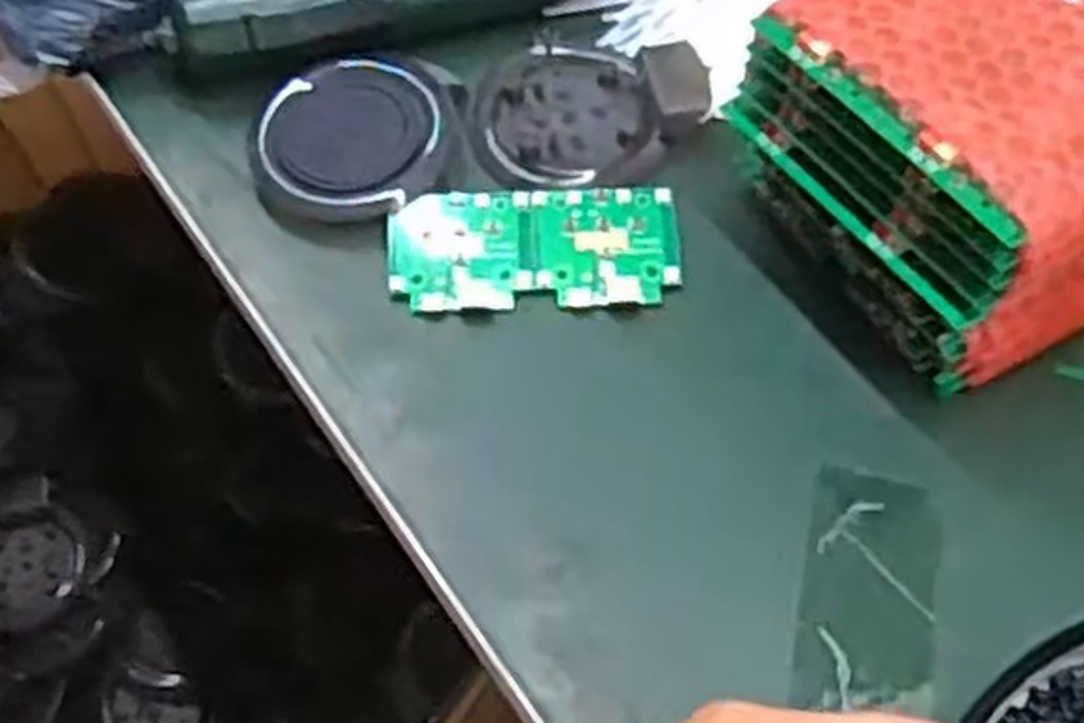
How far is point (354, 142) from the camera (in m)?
0.54
